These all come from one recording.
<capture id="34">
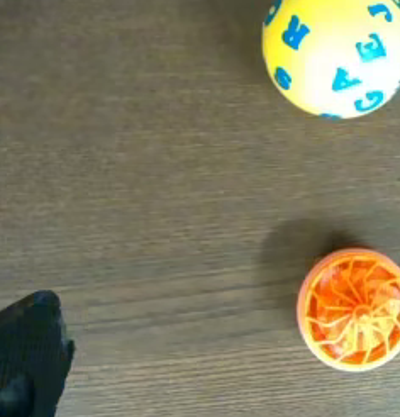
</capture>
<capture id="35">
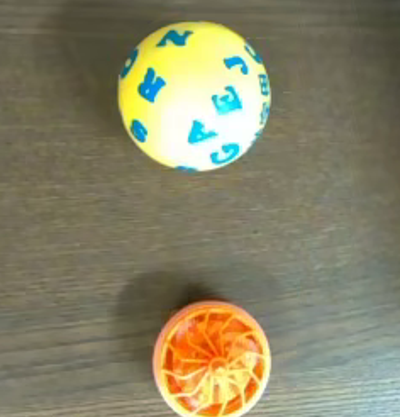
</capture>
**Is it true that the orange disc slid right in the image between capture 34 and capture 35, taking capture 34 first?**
No.

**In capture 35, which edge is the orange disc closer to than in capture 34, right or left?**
Left.

